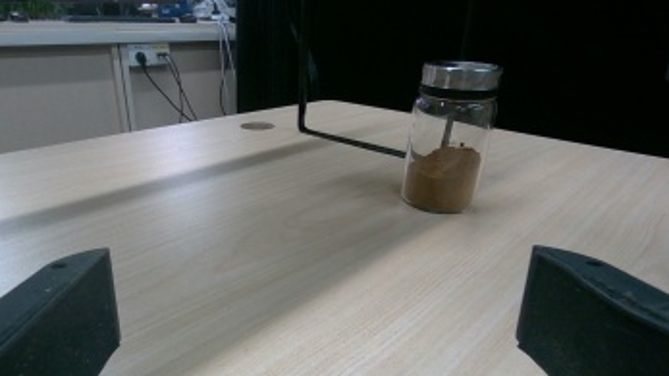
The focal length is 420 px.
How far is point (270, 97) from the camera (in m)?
1.612
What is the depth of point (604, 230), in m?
0.311
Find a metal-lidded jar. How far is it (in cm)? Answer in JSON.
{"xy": [455, 107], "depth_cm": 29.4}
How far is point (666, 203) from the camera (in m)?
0.362
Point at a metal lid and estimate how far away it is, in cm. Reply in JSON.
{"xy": [461, 76], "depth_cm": 28.5}
